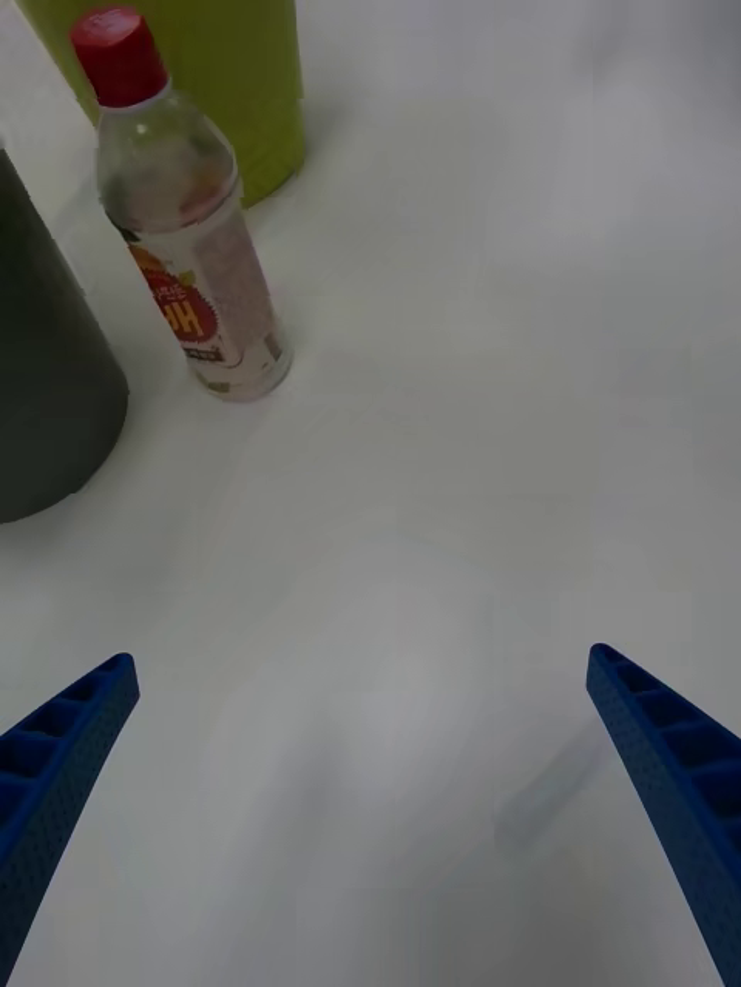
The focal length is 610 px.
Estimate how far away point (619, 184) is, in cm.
45.8
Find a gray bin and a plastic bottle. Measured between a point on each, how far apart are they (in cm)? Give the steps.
Gray bin: pixel (43, 378), depth ≈ 32.0 cm
Plastic bottle: pixel (186, 224), depth ≈ 28.1 cm
Offset across the image ≈ 10.8 cm
Depth offset = 32.0 - 28.1 = 3.9 cm
Straight-line distance = √(offset across the image² + depth offset²) = √(10.8² + 3.9²) = 11.5 cm
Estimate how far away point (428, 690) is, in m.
0.320
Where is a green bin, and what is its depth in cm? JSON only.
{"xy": [216, 77], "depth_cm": 39.1}
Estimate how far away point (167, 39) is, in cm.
36.0
